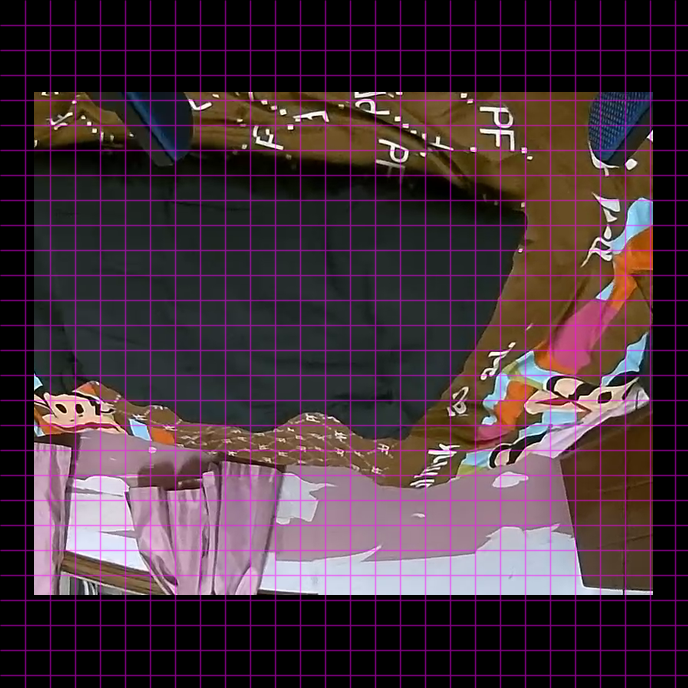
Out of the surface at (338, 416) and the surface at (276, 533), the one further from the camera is the surface at (276, 533).
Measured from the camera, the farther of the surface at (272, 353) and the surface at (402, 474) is the surface at (402, 474).
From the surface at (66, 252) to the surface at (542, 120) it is 15.5 in.
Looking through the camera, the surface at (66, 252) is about 13.8 in away.
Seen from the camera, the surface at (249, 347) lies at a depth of 15.1 in.
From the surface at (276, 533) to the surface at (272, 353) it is 46.7 in.
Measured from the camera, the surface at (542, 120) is 10.8 in away.
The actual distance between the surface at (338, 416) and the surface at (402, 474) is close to 29.9 in.
